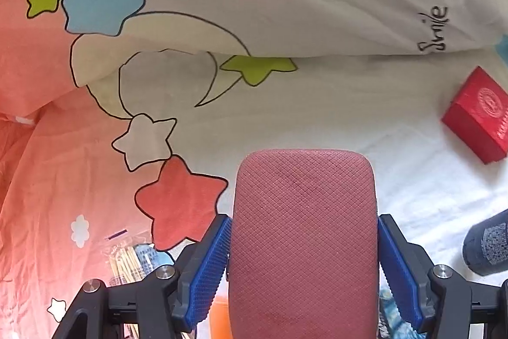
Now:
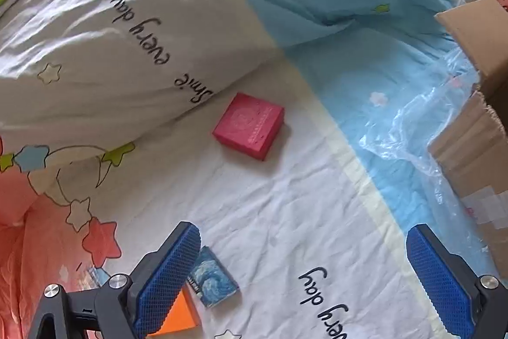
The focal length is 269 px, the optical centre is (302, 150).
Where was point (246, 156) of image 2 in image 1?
[469, 151]
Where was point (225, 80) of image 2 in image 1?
[460, 43]
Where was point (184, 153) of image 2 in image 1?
[389, 110]
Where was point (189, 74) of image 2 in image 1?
[449, 10]
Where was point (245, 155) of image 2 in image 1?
[468, 148]
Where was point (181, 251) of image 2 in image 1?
on the gripper
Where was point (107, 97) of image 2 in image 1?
out of view
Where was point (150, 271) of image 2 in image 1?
on the gripper
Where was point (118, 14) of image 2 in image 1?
out of view
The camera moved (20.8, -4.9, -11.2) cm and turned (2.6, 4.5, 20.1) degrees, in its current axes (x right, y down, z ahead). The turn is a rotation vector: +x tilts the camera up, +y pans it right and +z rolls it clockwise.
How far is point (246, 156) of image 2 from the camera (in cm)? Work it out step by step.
In image 1: (469, 151)
Lens distortion: too large to triangulate
Estimated depth ≈ 34.5 cm
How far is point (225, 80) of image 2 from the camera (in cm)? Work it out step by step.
In image 1: (460, 43)
Lens distortion: too large to triangulate
Estimated depth ≈ 35.7 cm
